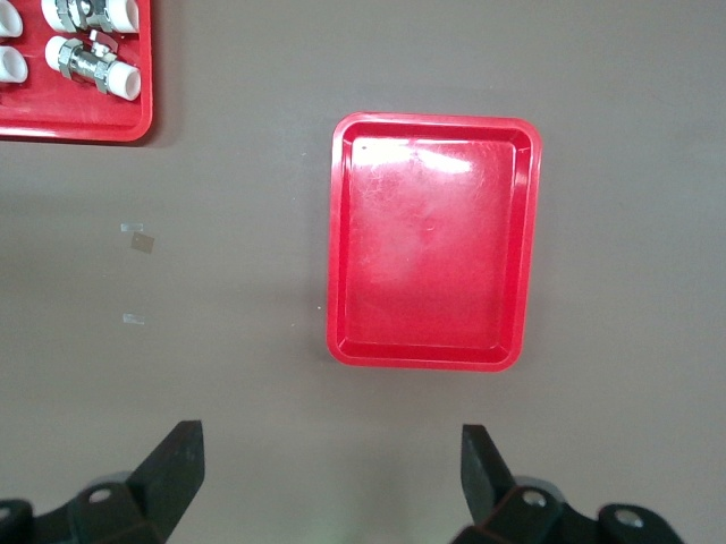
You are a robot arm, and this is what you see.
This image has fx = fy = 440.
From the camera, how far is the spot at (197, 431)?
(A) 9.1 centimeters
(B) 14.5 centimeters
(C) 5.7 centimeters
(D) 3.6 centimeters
B
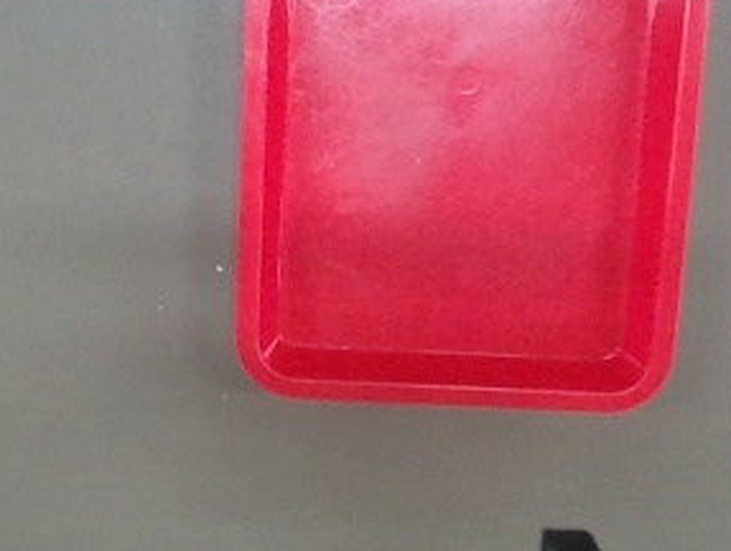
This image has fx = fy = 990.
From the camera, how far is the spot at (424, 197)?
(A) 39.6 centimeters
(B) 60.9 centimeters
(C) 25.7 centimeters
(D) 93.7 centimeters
B
